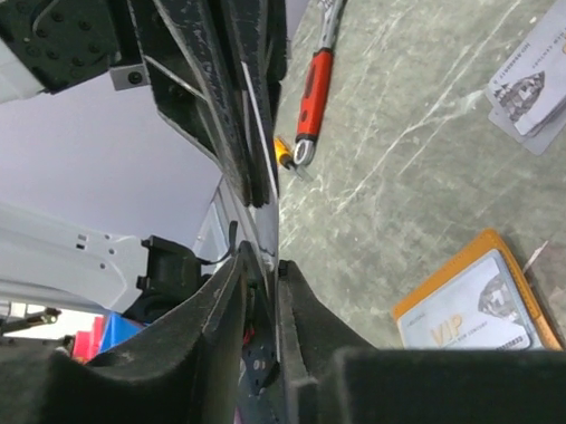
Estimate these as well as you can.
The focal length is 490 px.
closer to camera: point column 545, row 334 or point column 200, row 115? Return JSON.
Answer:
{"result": "point column 200, row 115"}
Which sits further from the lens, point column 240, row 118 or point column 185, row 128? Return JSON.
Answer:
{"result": "point column 185, row 128"}
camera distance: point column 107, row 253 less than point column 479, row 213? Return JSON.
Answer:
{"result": false}
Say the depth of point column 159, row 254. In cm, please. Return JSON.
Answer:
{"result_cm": 49.7}
